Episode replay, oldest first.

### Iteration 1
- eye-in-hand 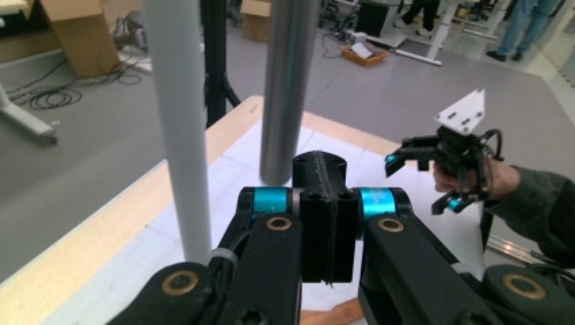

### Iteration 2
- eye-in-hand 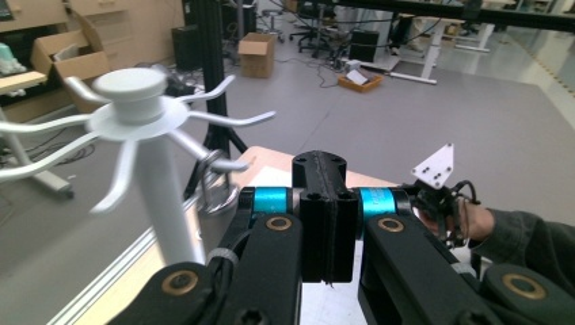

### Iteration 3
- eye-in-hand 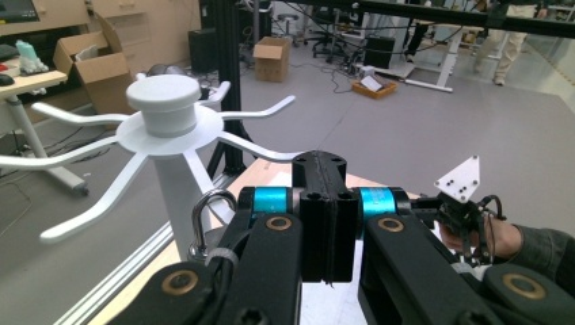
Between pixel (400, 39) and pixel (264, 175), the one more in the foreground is pixel (264, 175).
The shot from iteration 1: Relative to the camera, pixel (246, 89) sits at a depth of 2.11 meters.
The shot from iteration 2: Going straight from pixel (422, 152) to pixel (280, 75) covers 1.72 meters.
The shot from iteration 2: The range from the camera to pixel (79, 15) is 2.02 meters.
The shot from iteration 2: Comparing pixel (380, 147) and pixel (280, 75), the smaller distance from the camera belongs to pixel (380, 147).
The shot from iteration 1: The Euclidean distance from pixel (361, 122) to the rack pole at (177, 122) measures 1.93 meters.
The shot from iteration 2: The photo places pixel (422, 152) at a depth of 2.02 meters.
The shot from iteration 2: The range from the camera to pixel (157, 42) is 2.93 meters.
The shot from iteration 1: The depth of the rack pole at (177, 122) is 0.12 meters.
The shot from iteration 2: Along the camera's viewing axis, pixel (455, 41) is 4.57 meters out.
